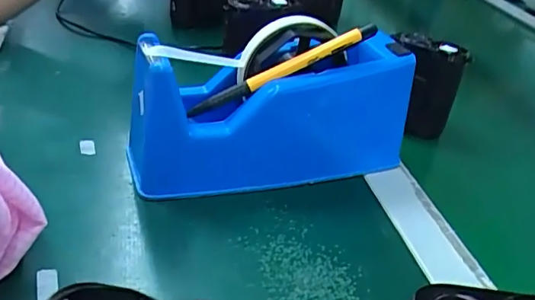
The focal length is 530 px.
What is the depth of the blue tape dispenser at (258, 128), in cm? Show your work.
Endpoints: (129, 125), (407, 105)
Real size ≈ 20.7 cm
Size in pixels = sqrt((407 - 129)^2 + (125 - 105)^2) = 279 px
Distance from the camera = focal length * real size / size in pixels = 530 * 20.7 / 279 = 39.3 cm
